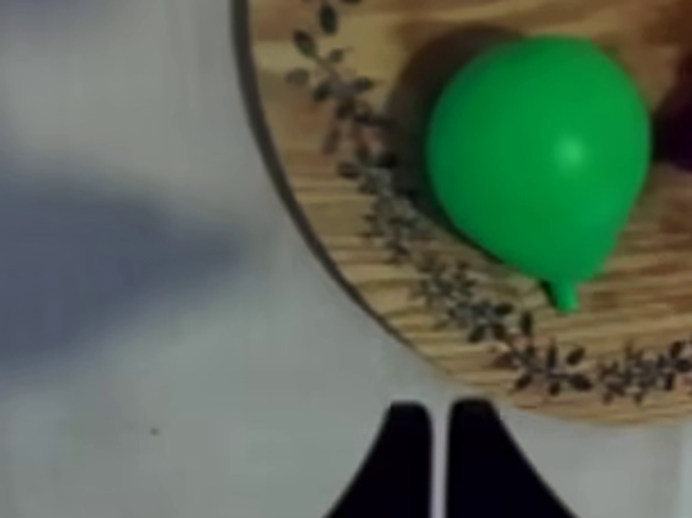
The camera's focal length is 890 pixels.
| camera depth of point column 633, row 489 | 13.3 inches |
| distance from camera to point column 352, row 83 | 11.4 inches |
| depth reading for point column 199, row 309 | 11.7 inches |
| point column 633, row 489 distance from point column 409, row 345 | 4.6 inches |
| camera depth of point column 457, row 85 | 10.7 inches |
| true distance point column 352, row 83 to point column 352, row 160 | 1.0 inches |
